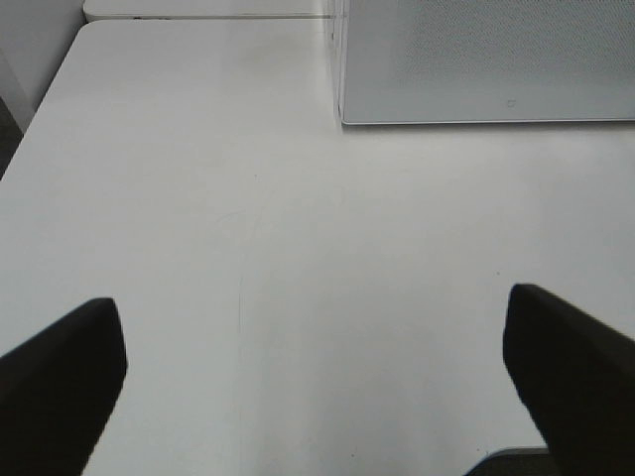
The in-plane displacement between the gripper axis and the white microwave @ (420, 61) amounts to 4.2 in right and 1.7 in up.
